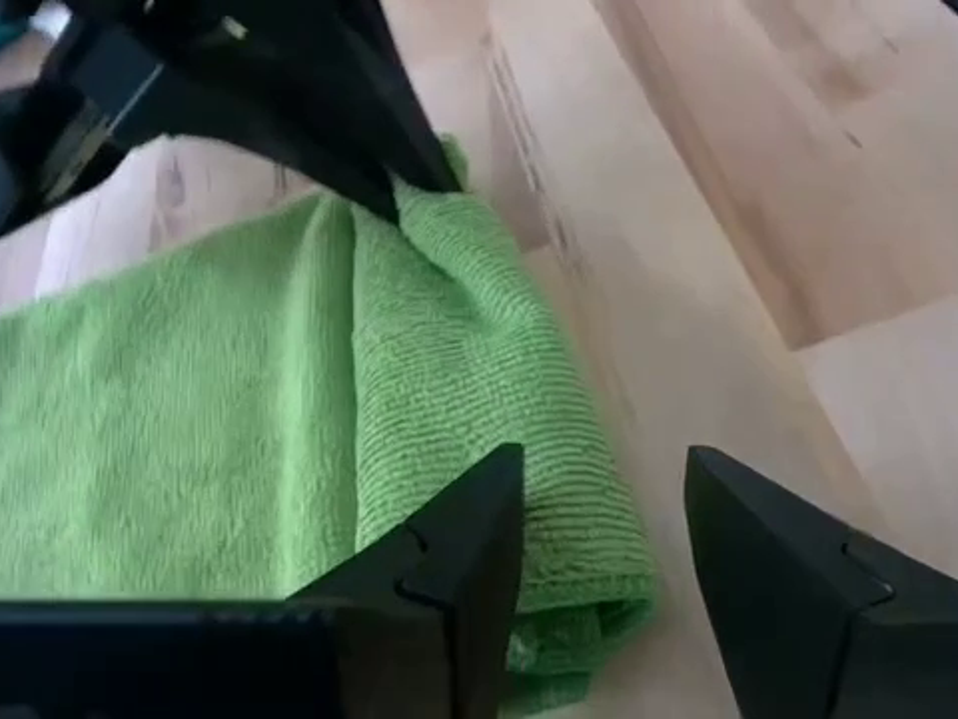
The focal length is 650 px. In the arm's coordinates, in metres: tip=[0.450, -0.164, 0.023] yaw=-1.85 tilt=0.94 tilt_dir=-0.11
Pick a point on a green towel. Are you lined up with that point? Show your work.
Green towel: at (190, 426)
Going straight down, the gripper lands at: (626, 497)
Error right in the picture: about -0.118 m
Error up in the picture: about 0.037 m
Picture right, in the arm's axes = (cos(yaw), sin(yaw)) = (cos(-1.85), sin(-1.85)) = (-0.276, -0.961)
Picture up, in the arm's axes = (-sin(yaw), cos(yaw)) = (0.961, -0.276)
Move = error right * picture right + error up * picture up = -0.118 * (-0.276, -0.961) + 0.037 * (0.961, -0.276) = (0.068, 0.103) m
Goal = tip + move = (0.450, -0.164) + (0.068, 0.103) = (0.518, -0.061) m
Length of the move = sqrt(0.068^2 + 0.103^2) = 0.123 m
Lined up (within 0.02 m)? 0.123 >= 0.02, so no
